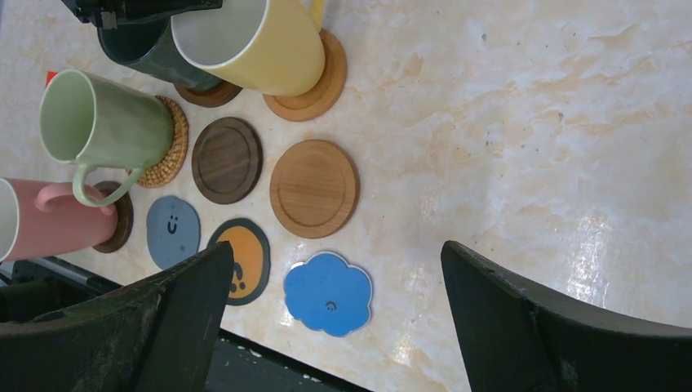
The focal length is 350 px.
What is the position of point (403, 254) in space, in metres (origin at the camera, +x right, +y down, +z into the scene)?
(0.048, 0.046, 0.294)

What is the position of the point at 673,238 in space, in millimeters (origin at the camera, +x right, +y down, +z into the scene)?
(211, 26, 225)

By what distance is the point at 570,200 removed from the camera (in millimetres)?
248

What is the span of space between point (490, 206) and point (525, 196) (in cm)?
2.6

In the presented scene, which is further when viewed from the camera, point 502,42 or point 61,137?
point 61,137

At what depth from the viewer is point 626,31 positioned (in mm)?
238

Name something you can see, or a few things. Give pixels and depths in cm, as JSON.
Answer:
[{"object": "dark coaster", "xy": [122, 219], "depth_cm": 42.2}, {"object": "woven coaster", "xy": [178, 139], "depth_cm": 39.0}, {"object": "tan coaster", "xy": [322, 82], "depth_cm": 31.9}]

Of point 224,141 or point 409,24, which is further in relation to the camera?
point 224,141

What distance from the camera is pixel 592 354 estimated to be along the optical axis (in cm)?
6.0

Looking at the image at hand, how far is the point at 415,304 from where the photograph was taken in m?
0.289

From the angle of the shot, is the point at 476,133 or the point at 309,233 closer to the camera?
the point at 476,133

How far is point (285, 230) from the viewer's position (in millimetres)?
338

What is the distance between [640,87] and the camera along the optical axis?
0.234 m

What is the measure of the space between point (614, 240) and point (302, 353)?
0.268 meters

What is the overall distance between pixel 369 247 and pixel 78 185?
275 mm

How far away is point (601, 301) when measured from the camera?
0.786 feet

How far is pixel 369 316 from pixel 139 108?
0.987 feet

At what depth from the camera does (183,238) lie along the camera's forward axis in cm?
38.7
